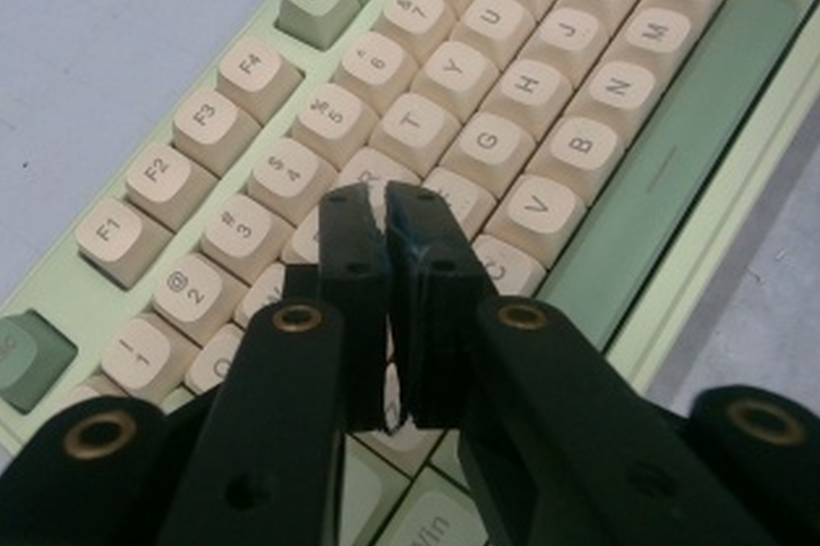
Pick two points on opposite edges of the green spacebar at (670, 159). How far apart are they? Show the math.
True size ~ 1.6 cm
Edge pixels: (639, 139), (703, 180)
Size in the image = sqrt((703 - 639)**2 + (180 - 139)**2) = 76 px
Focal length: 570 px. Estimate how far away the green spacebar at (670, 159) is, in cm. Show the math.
Depth = focal length * true size / size in the image = 570 * 1.6 / 76 = 12.0 cm
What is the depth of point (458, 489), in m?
0.11
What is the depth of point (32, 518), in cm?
5.1
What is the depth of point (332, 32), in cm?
15.9
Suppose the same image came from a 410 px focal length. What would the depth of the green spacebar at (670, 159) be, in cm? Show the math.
Depth = focal length * true size / size in the image = 410 * 1.6 / 76 = 8.6 cm
